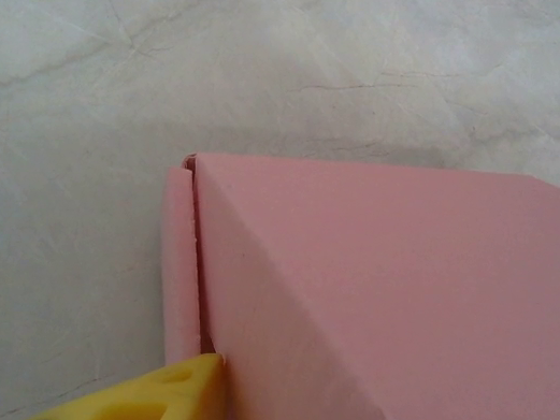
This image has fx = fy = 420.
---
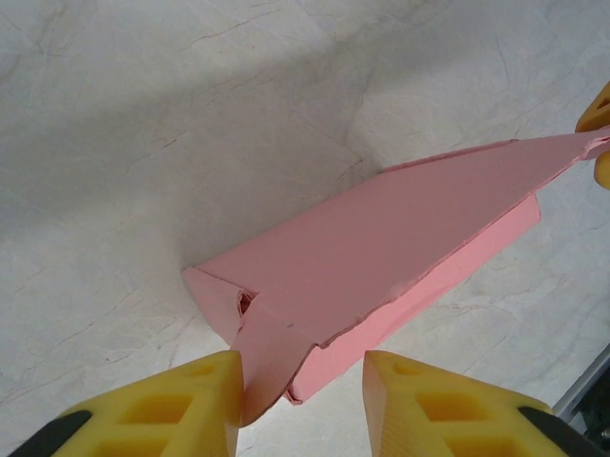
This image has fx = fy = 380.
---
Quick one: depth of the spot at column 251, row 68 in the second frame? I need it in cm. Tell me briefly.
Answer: Depth: 22.8 centimeters.
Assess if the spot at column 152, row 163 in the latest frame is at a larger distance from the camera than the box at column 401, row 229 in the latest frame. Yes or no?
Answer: yes
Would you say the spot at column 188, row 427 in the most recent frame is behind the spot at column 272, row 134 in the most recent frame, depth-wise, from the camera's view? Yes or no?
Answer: no
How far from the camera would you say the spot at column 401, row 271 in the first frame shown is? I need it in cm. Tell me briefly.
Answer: Its depth is about 7.7 centimeters.
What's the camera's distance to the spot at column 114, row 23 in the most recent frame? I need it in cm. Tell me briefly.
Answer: 19.5 centimeters or so.
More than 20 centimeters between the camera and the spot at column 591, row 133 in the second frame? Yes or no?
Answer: no
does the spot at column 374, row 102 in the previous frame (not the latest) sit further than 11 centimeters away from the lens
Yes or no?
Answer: yes
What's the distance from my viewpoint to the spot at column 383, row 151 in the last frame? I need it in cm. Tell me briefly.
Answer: The spot at column 383, row 151 in the last frame sits about 26.9 centimeters away.
